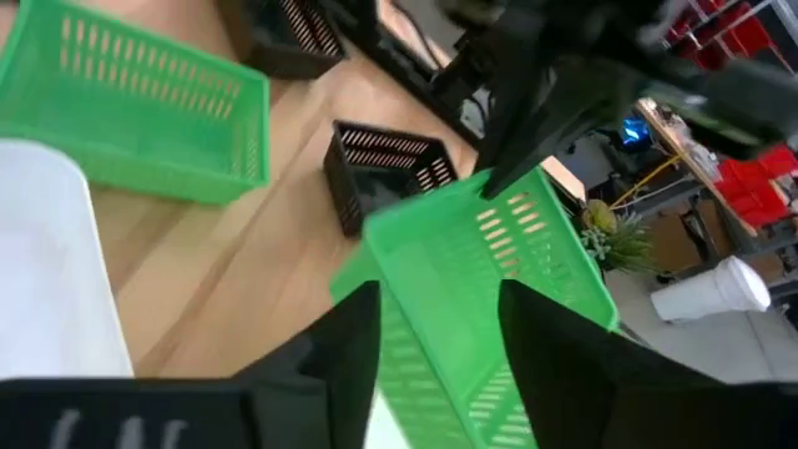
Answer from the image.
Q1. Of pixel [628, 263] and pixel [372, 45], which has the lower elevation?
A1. Pixel [372, 45].

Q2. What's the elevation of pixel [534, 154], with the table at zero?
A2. 8.5 inches.

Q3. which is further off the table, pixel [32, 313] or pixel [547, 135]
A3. Pixel [547, 135].

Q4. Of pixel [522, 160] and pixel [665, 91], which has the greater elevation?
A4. Pixel [665, 91].

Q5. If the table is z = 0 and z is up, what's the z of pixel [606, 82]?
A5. 10.1 inches.

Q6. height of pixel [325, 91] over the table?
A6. 0.0 inches.

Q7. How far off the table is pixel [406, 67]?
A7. 1.0 inches.

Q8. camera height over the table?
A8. 11.4 inches.

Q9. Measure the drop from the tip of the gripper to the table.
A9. 8.5 inches.

